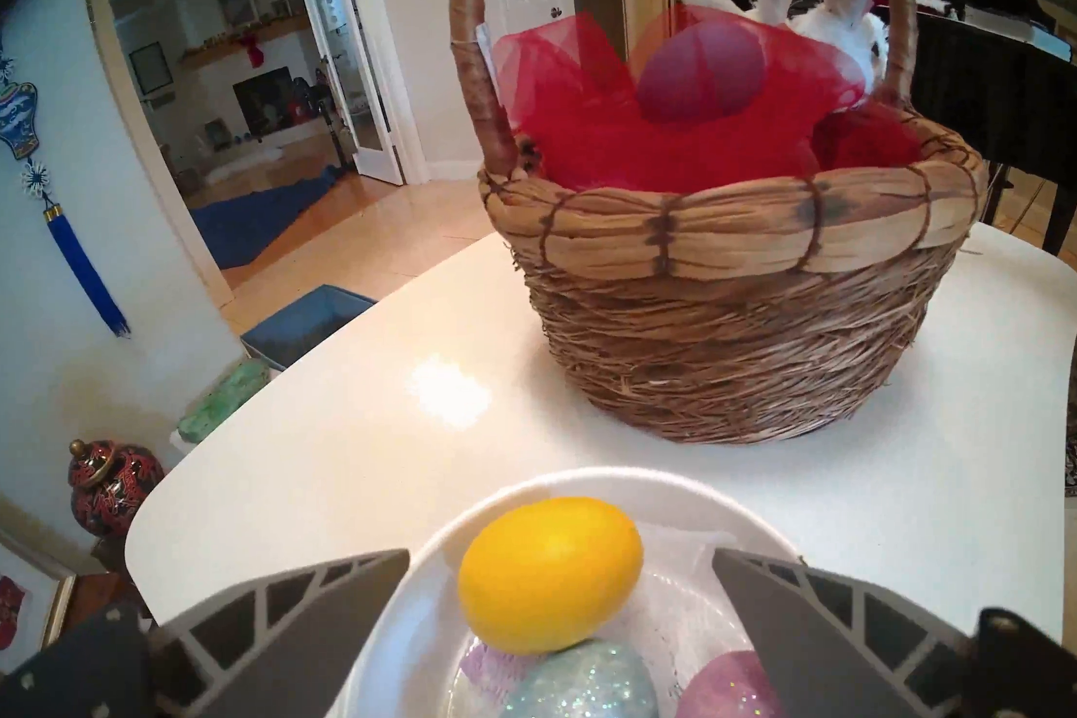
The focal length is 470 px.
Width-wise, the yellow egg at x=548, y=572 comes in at 5.1cm.
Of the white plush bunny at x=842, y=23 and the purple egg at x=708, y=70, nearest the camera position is the purple egg.
